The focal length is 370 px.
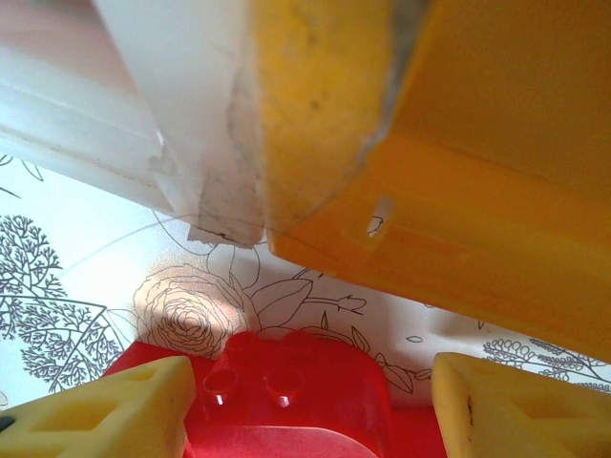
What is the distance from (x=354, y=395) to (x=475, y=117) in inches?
2.77

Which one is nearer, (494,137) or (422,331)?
(494,137)

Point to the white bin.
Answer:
(181, 105)

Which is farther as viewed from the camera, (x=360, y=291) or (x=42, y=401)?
(x=360, y=291)

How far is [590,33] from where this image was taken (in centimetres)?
7.2

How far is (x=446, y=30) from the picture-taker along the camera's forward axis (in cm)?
7.5

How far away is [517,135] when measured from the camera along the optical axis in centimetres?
8.0

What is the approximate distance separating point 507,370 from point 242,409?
59mm

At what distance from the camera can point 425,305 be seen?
0.330ft

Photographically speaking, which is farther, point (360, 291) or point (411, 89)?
point (360, 291)

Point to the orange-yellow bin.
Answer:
(459, 200)

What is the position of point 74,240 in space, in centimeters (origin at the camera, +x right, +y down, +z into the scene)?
(-7.0, 0.4, 11.0)

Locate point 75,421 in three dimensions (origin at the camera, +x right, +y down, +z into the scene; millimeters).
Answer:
(-45, 37, 71)

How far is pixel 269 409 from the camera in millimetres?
84

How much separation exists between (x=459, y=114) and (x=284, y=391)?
73 millimetres

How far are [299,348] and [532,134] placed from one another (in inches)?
3.02

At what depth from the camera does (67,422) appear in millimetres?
68

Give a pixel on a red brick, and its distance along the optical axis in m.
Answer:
(286, 393), 0.084 m

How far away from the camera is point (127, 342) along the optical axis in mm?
120

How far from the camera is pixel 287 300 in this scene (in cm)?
10.6
